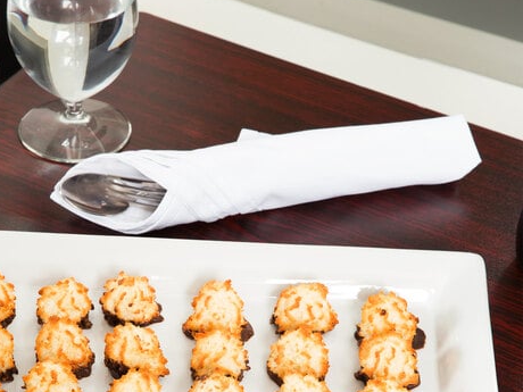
(1) Estimate the true distance between the white rectangular platter at column 176, row 283 and the rolled napkin at column 287, row 171.
A. 9.5 in B. 4.8 in C. 2.4 in D. 1.2 in
Solution: B
(2) Guess the length of the rolled napkin at column 287, row 171.
A. 1.3 in B. 2.7 in C. 5.5 in D. 11.5 in
Solution: D
